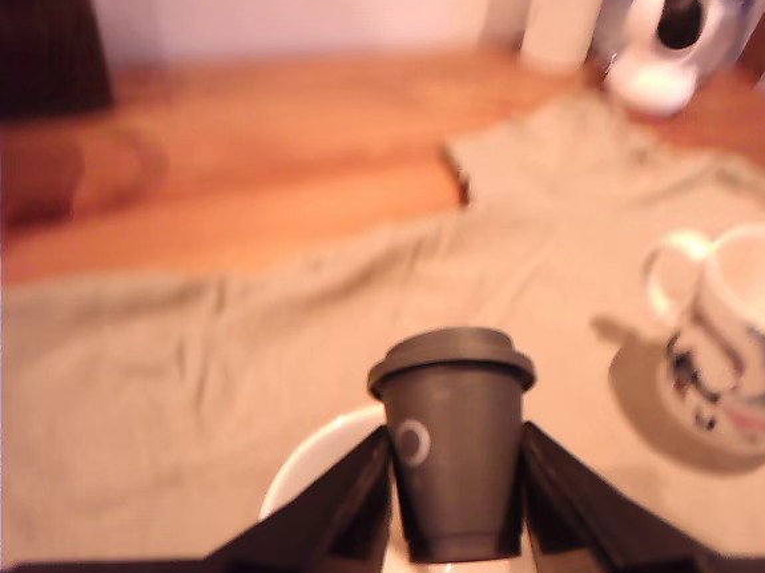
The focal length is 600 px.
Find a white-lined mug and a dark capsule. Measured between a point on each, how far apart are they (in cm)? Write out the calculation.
White-lined mug: pixel (748, 344), depth ≈ 24.4 cm
Dark capsule: pixel (453, 444), depth ≈ 11.1 cm
Offset across the image ≈ 12.5 cm
Depth offset = 24.4 - 11.1 = 13.3 cm
Total distance = sqrt(offset across the image^2 + depth offset^2) = sqrt(12.5^2 + 13.3^2) = 18.3 cm
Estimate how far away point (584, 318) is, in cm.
34.1
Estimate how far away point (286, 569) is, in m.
0.07
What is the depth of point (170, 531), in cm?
22.5
